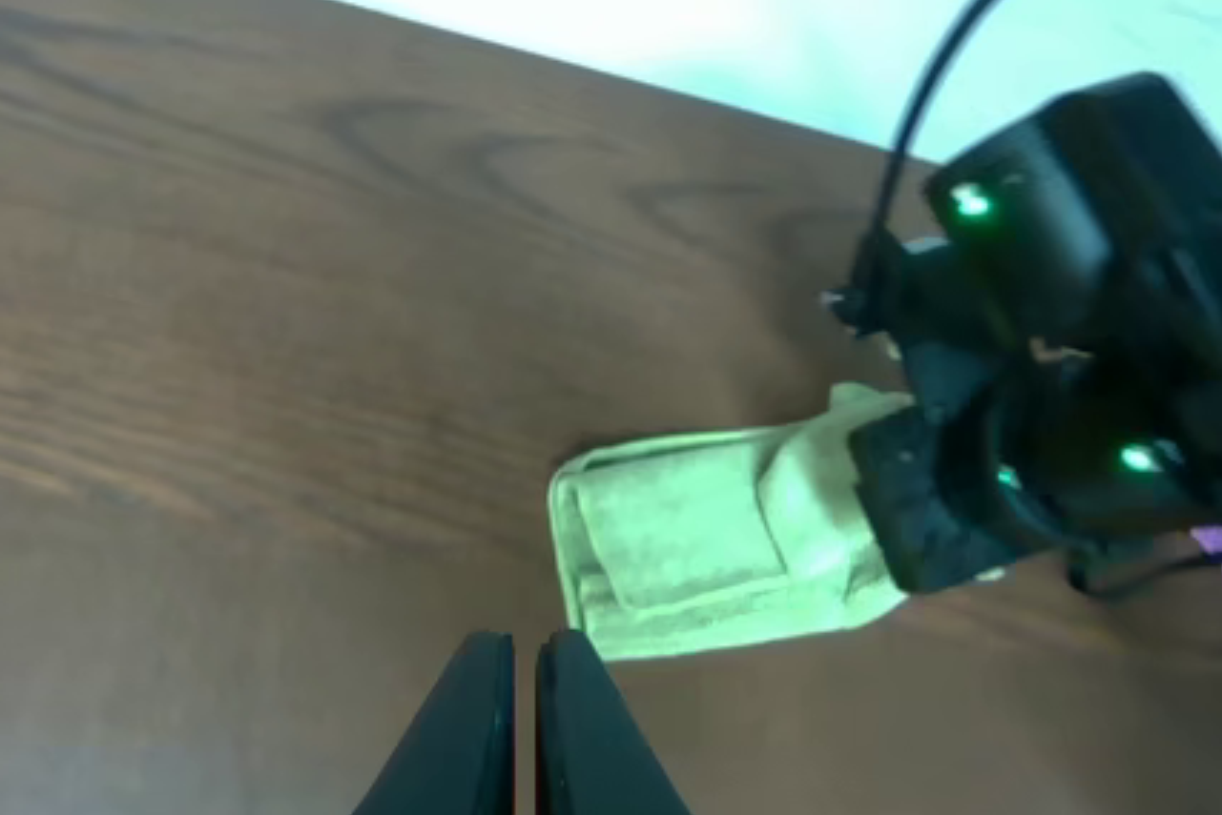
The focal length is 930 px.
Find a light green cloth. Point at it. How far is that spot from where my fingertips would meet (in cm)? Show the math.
Where the fingertips would meet: at (510, 677), depth ≈ 9.5 cm
Light green cloth: at (719, 556), depth ≈ 47.8 cm
Ahead = object depth − fingertip depth = 47.8 − 9.5 = 38.3 cm
Right of the fingertips ≈ 10.4 cm
Down from the fingertips ≈ 7.3 cm
Total distance = √(ahead² + right² + down²) = √(38.3² + 10.4² + 7.3²) = 40.4 cm
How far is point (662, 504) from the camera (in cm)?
48.6
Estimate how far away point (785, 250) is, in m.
0.606
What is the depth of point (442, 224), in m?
0.545
